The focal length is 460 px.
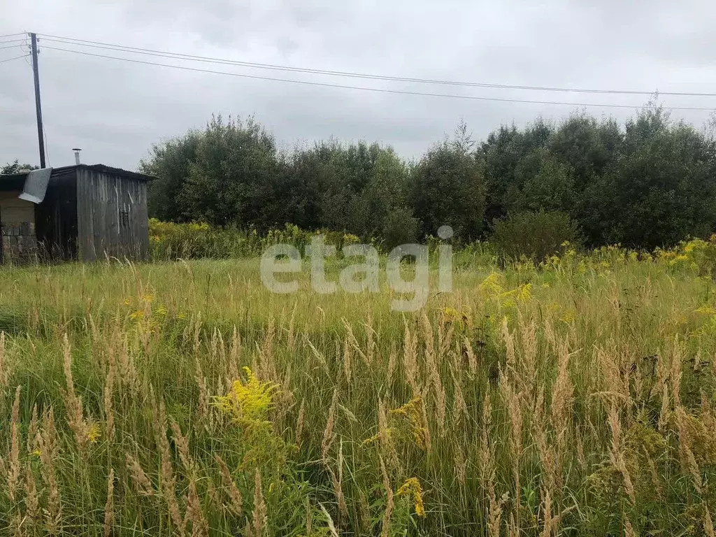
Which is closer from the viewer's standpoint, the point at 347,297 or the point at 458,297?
the point at 458,297

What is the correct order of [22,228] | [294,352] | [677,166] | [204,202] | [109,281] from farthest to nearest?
[204,202] → [677,166] → [22,228] → [109,281] → [294,352]

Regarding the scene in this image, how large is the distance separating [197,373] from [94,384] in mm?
482

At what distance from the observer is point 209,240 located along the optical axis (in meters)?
12.7

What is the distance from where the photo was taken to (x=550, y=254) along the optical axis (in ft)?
28.2

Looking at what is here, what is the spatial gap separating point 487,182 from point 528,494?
19.2 meters

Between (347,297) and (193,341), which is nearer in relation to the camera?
(193,341)

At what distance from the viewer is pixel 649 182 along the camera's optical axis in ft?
53.6

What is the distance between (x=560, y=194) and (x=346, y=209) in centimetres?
909

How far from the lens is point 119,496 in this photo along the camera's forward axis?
134 cm

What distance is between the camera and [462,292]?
12.4 feet

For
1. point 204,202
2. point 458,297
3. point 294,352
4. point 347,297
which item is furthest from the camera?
point 204,202

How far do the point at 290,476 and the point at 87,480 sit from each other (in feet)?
1.87

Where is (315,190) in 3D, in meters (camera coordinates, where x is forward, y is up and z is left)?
(17.61, 2.99, 1.62)

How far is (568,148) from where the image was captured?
2020 cm

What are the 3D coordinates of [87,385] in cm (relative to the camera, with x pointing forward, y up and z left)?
(208, -53, 123)

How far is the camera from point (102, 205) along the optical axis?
1075 cm

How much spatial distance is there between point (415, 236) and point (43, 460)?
13.1 meters

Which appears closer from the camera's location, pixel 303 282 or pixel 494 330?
pixel 494 330

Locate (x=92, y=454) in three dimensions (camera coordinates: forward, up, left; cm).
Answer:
(151, -61, 87)

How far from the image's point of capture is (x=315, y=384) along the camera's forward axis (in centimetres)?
208

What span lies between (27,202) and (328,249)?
7.00 m

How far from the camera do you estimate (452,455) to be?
1.58 m
